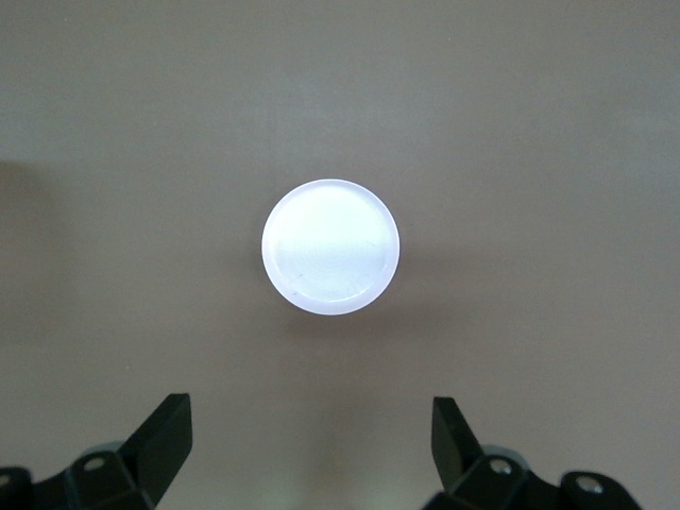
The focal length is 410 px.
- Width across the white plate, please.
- About 0.184m
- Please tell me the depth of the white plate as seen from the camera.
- About 0.556m
